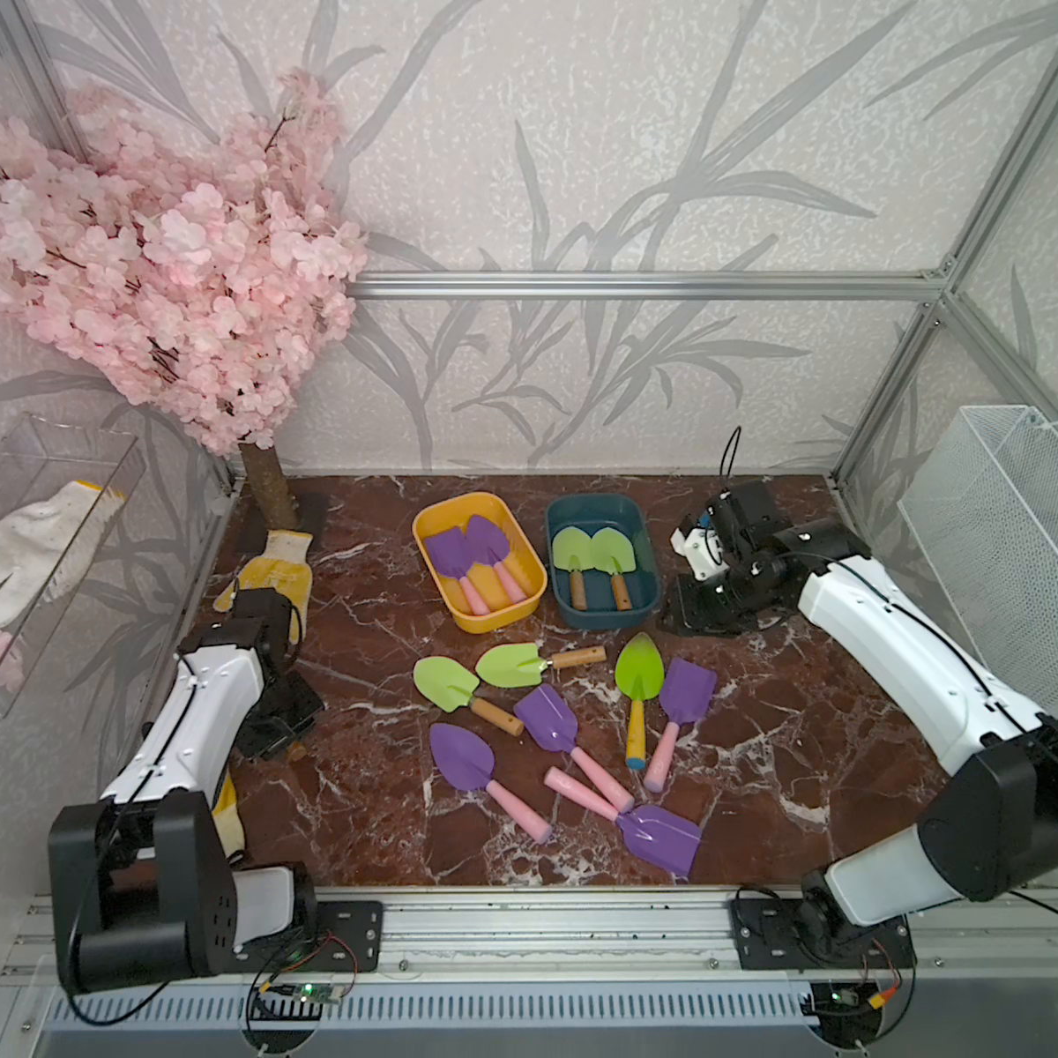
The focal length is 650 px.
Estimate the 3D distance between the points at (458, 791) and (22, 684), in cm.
50.9
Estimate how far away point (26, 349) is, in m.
0.773
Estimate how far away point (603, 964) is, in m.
0.740
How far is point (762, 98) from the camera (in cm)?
80.1
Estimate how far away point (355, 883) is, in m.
0.791
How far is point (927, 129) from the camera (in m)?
0.827
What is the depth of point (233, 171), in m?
0.733
